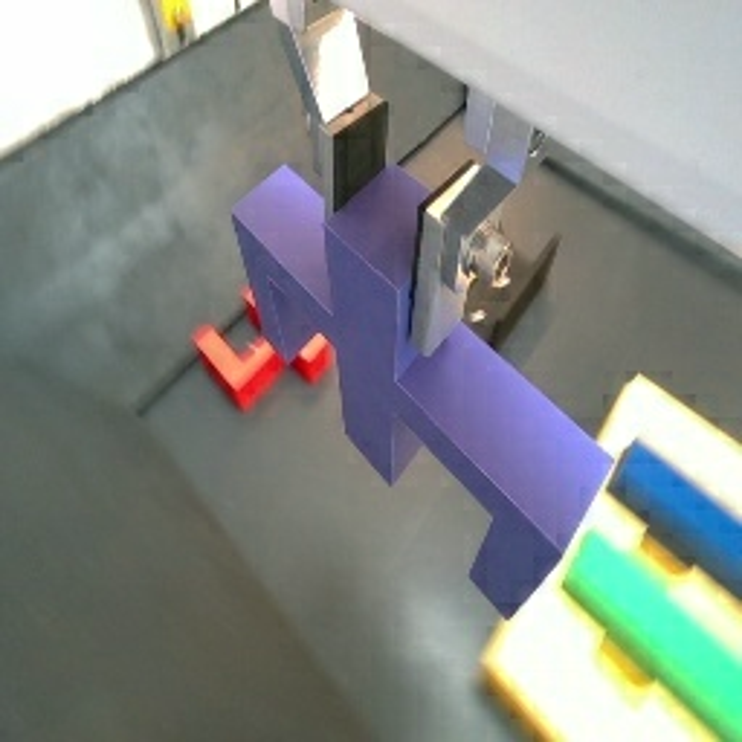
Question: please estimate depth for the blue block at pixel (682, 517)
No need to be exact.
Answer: 312 millimetres

